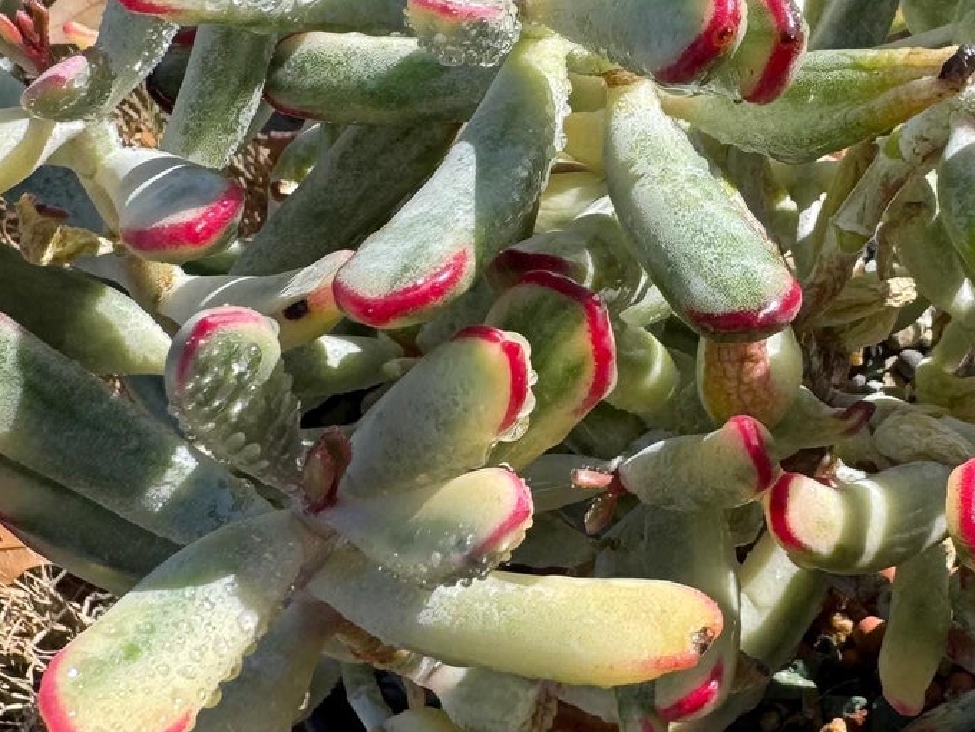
Prompt: Measure the straight-line distance from the cluster of succulent leaves at pixel column 667, row 200 to the thick fleshy leaf at pixel column 535, row 622. In inches, please.
Response: about 2.5 in

Prompt: Length of the straight line joining the point at column 670, row 474 and the point at column 532, row 26 in inches?
Response: about 3.0 in

Prompt: How far does the camera sit from the thick fleshy leaf at pixel column 535, row 622 in inches?
Response: about 16.8 in

Prompt: Compute the depth of the cluster of succulent leaves in camera coordinates. In inches, please.
Response: about 17.3 in

